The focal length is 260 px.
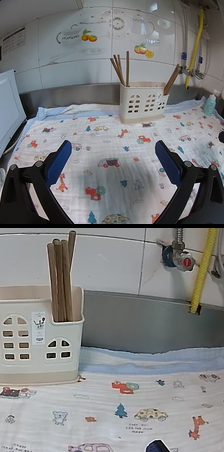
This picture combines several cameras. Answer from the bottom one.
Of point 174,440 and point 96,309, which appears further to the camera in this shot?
point 96,309

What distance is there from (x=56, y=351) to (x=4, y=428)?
0.14 meters

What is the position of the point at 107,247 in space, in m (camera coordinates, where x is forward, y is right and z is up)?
(0.467, -0.002, 0.172)

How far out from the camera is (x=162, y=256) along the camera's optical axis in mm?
490

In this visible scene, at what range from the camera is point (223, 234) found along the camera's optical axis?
46.5 centimetres

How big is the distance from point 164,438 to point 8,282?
38.6cm

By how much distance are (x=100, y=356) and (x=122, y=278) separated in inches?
6.19

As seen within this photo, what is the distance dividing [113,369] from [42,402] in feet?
0.50

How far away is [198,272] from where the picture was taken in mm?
505

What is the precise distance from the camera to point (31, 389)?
0.37 m

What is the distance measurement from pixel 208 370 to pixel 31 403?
36.1 cm

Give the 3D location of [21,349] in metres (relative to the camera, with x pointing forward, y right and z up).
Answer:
(0.357, -0.130, -0.012)

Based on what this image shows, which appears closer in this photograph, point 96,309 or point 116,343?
point 96,309

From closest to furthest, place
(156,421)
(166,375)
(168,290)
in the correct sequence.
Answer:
(156,421)
(166,375)
(168,290)

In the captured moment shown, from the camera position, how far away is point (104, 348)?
528 millimetres

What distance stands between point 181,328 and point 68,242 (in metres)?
0.34

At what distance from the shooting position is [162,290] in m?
0.52

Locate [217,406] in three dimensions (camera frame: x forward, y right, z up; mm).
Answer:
(412, 187, -104)

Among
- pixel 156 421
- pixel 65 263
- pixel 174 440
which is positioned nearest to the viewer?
pixel 65 263

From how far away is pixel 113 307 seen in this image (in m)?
0.50

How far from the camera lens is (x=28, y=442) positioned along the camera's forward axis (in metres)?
0.28

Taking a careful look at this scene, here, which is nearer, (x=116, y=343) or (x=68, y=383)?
(x=68, y=383)

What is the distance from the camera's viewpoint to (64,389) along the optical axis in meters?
0.39
